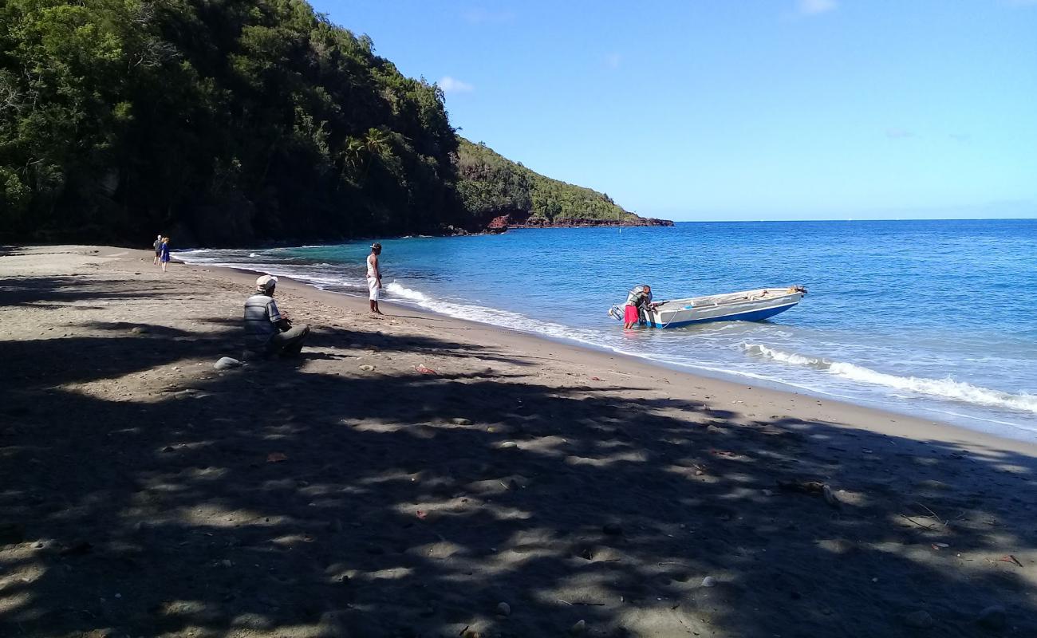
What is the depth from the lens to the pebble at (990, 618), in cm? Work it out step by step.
Edge pixels: (976, 619), (1007, 619)
Physical span across the view ≈ 16.4 cm
Span in pixels = 1007 − 976 = 31 px
Focal length ≈ 700 px
Distance from the camera = focal length × physical span ÷ span in pixels = 700 × 16.4 ÷ 31 = 370.3 cm
